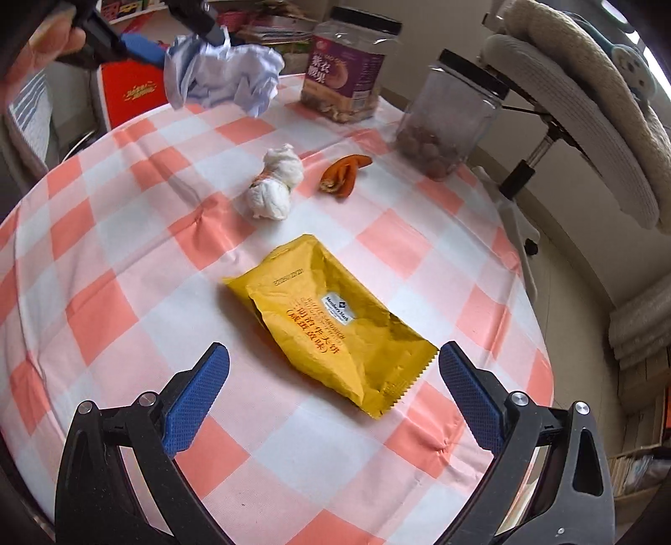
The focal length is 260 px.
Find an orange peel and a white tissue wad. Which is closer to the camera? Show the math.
Orange peel: at (344, 174), depth ≈ 22.6 cm
White tissue wad: at (275, 182), depth ≈ 18.0 cm
Comparison: 18.0 < 22.6
Answer: white tissue wad
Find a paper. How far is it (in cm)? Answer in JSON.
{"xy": [222, 80], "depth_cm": 12.1}
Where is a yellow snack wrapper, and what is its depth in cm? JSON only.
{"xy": [331, 315], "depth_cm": 16.6}
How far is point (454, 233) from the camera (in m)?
0.249
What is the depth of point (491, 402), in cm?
6.4
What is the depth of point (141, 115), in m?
0.237
